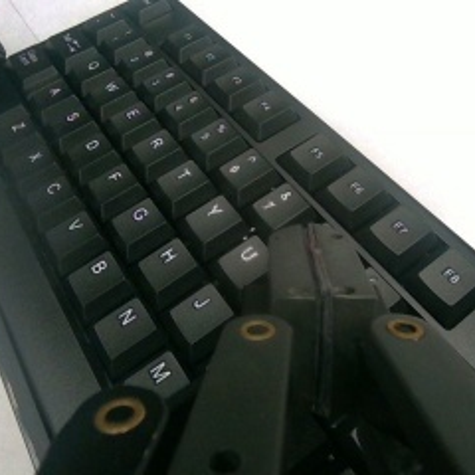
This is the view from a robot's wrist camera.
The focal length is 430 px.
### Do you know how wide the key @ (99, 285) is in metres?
0.015 m

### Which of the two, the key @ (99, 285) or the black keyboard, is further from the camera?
the black keyboard

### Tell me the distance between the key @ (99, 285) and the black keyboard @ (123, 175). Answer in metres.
0.040 m

